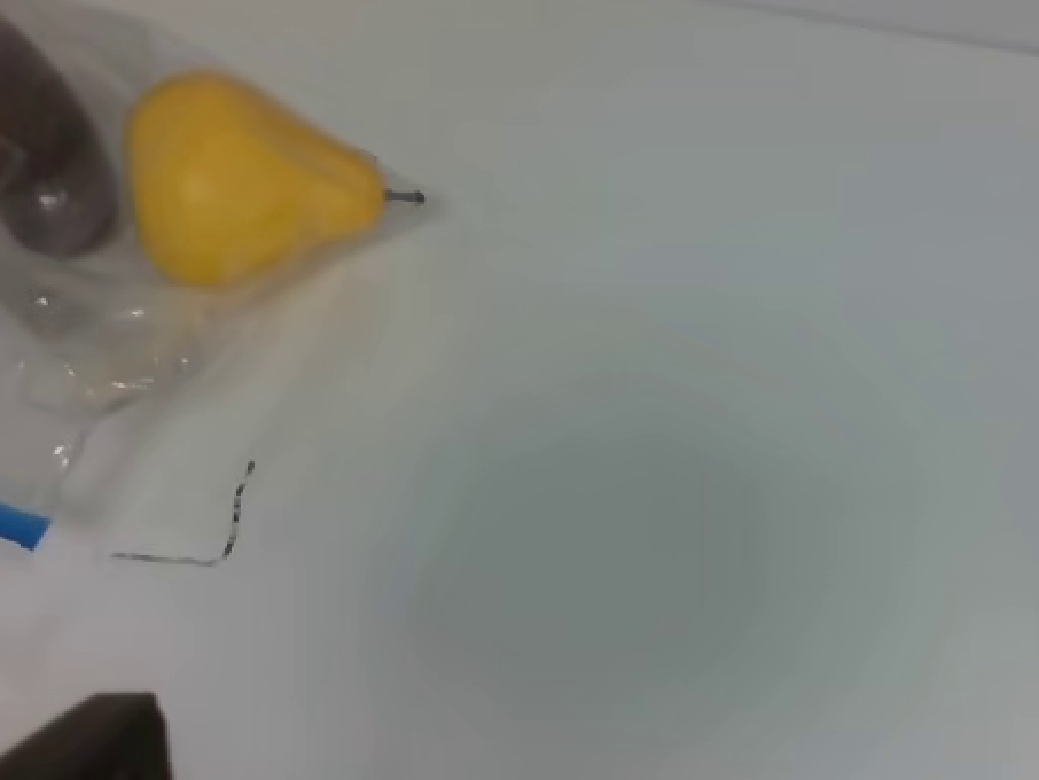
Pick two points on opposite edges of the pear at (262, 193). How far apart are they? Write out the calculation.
Actual size ~ 7.1 cm
Opposite edges: (215, 73), (288, 259)
Size in pixels = sqrt((288 - 215)**2 + (259 - 73)**2) = 200 px
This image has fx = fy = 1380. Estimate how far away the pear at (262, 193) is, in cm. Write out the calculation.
Depth = focal length * actual size / size in pixels = 1380 * 7.1 / 200 = 49.0 cm
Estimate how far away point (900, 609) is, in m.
0.466
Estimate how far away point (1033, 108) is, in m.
0.674
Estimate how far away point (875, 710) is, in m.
0.438
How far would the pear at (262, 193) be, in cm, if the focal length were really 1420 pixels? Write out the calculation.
Depth = focal length * actual size / size in pixels = 1420 * 7.1 / 200 = 50.4 cm
